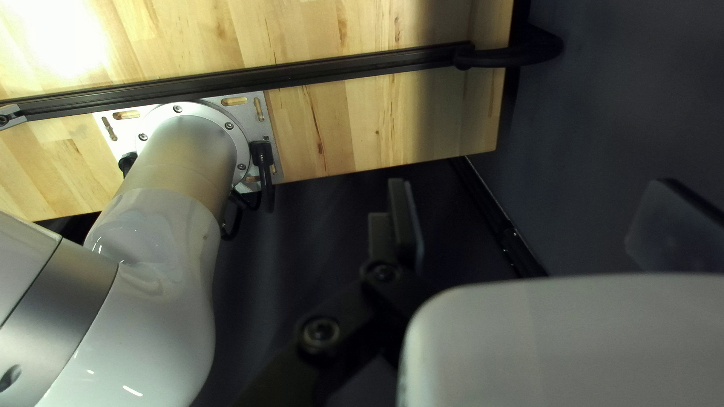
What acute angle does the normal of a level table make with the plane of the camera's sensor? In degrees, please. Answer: 54
